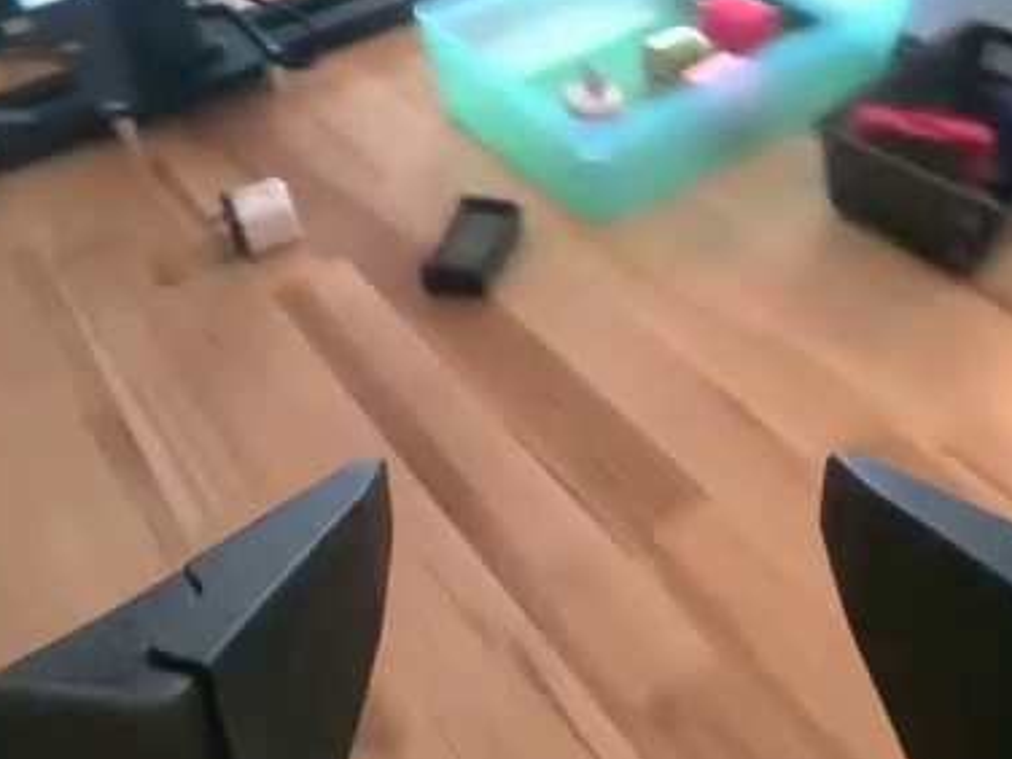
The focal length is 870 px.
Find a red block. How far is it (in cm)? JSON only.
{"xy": [736, 17], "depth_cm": 56.6}
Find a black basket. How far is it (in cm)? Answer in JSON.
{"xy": [946, 219], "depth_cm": 40.9}
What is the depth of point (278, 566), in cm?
7.5
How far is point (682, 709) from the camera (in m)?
0.290
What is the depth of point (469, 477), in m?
0.363
